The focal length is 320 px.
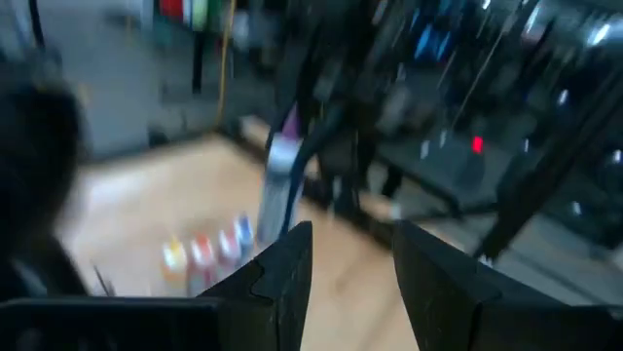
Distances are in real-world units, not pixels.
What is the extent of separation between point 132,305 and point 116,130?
8.545ft

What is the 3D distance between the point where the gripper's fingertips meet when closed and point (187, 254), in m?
0.390

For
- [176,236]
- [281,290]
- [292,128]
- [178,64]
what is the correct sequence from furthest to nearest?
1. [178,64]
2. [176,236]
3. [292,128]
4. [281,290]

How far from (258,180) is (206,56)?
10.568ft

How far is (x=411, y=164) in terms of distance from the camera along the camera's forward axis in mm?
940

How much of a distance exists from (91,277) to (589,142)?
75.7cm

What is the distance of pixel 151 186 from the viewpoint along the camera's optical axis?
654 mm

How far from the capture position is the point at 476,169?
3.464 ft

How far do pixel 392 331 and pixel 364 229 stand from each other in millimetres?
245

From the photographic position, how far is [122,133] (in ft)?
7.219

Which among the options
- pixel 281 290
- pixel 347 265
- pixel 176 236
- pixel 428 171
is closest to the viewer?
pixel 281 290

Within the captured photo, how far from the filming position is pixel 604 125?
0.435m

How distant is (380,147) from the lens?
1001mm

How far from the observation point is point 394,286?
624mm

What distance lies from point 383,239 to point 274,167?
0.508 m

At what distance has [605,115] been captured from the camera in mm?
425

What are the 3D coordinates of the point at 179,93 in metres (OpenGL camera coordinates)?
(-1.287, 0.815, -2.993)

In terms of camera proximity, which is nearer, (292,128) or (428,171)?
(292,128)

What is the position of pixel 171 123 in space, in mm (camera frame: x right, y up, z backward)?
(-1140, 442, -2508)

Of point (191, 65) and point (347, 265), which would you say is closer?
point (347, 265)

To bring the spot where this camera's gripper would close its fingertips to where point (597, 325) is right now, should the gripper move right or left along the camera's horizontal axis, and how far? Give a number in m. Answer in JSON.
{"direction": "right", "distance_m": 0.021}

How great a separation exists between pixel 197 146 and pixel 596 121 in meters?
0.803

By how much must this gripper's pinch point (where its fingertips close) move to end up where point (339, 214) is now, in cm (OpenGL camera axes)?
(4.9, -6.5, -64.3)

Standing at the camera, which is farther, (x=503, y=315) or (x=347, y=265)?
(x=347, y=265)

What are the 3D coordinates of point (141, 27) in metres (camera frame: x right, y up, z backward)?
(-2.361, 2.058, -4.264)

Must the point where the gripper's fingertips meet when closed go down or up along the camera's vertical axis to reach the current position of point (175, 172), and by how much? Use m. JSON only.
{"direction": "up", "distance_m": 0.034}

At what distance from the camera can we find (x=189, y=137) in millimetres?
845
